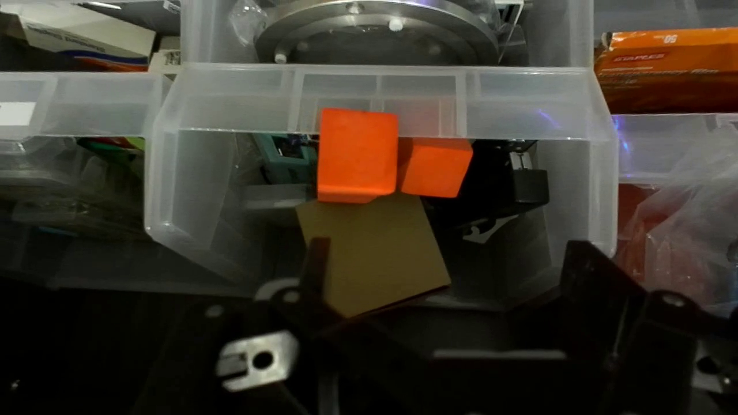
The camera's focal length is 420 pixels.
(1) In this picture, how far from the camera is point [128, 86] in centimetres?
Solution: 28.7 centimetres
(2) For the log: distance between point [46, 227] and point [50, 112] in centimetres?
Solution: 22.8 centimetres
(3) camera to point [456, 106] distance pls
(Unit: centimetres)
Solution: 25.4 centimetres
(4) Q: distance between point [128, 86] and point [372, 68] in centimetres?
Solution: 16.7 centimetres
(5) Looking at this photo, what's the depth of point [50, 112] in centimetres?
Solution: 28.4 centimetres
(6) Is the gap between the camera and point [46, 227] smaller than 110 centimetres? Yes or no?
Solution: Yes
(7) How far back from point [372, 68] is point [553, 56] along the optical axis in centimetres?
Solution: 4.6 centimetres
